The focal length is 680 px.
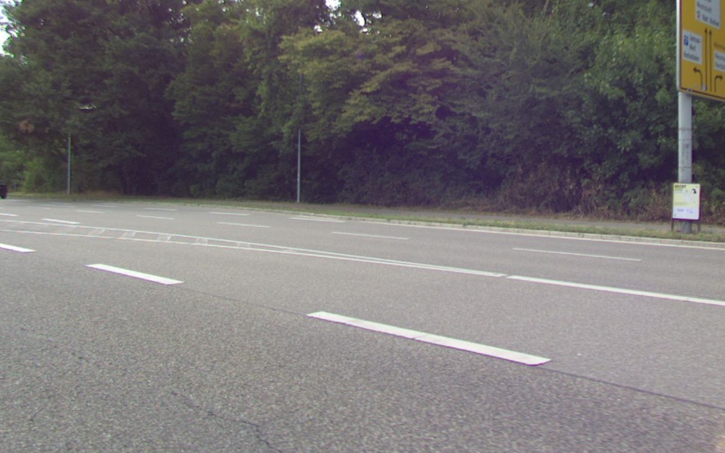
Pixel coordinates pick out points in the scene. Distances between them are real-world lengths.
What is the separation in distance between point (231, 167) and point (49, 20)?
16.1 meters

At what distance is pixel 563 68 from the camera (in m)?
22.8

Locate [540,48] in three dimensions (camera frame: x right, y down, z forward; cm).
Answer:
(614, -597, 2245)

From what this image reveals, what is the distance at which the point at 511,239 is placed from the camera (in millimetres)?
16715

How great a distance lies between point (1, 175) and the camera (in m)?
75.9

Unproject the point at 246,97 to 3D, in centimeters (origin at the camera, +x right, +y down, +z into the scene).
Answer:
(-690, -759, 4135)

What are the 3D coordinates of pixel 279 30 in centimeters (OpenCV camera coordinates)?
(-414, -959, 3414)

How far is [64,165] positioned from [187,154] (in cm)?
2299

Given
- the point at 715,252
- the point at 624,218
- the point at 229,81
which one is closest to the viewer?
the point at 715,252

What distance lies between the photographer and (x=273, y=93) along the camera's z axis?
119ft

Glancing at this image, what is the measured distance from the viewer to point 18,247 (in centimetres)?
1611

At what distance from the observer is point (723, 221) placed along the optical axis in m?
18.5

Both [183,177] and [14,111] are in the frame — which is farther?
[183,177]

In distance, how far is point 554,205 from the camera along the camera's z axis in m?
25.1

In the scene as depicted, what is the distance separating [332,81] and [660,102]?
46.8ft

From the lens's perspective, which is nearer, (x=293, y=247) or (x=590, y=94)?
(x=293, y=247)

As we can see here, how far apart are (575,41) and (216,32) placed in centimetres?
2329

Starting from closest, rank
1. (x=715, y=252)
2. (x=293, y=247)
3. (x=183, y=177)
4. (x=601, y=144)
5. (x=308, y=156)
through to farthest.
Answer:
1. (x=715, y=252)
2. (x=293, y=247)
3. (x=601, y=144)
4. (x=308, y=156)
5. (x=183, y=177)

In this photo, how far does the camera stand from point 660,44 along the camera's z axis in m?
20.9

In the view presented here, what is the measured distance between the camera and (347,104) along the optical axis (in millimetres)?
30631

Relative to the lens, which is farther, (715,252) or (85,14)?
(85,14)

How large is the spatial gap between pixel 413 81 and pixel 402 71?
1798mm

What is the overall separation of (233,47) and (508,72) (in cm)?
2210
